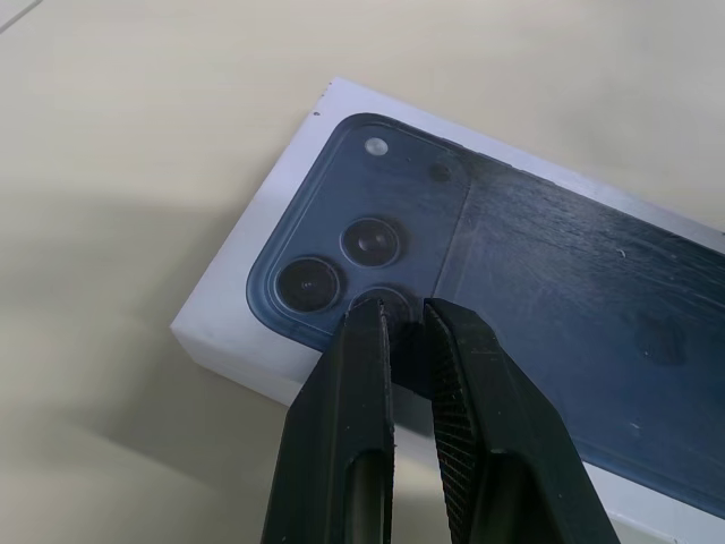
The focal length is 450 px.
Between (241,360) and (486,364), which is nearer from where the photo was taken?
(486,364)

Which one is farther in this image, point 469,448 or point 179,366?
point 179,366

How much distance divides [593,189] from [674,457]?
0.08 metres

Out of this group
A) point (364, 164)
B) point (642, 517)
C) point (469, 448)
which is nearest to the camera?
point (469, 448)

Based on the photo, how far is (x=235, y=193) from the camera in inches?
5.75

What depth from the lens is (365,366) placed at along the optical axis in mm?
69

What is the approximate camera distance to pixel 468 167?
0.13 m

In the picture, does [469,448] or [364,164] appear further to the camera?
[364,164]

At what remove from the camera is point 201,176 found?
14.8cm

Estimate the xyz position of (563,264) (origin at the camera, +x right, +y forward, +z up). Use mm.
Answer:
(55, 123, 3)

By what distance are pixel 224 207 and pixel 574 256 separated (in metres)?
0.11

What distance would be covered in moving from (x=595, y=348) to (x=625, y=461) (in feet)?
0.09

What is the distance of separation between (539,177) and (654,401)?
0.07m

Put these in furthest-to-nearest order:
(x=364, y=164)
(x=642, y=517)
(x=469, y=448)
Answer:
1. (x=364, y=164)
2. (x=642, y=517)
3. (x=469, y=448)

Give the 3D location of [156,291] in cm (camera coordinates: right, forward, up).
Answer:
(-5.8, 12.6, -0.5)

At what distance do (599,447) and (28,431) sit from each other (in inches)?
5.30

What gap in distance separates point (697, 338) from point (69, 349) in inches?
6.59

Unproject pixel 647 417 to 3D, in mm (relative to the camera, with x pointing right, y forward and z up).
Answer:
(68, 105, -34)

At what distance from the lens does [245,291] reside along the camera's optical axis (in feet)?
0.34

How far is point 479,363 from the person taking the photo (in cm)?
7.1

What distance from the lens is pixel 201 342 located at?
0.315 ft

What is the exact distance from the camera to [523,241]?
0.12 meters

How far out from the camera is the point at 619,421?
0.340 feet
